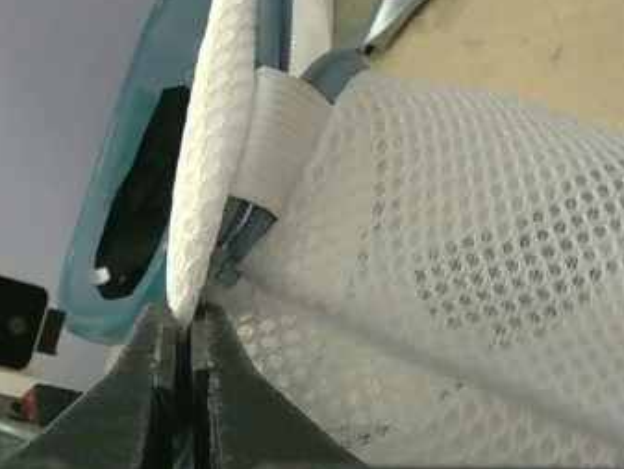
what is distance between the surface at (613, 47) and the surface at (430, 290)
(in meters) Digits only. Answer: 0.265
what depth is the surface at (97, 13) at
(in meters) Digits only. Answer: 0.804
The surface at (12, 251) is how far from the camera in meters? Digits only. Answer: 0.764
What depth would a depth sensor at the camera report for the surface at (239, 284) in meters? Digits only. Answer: 0.153
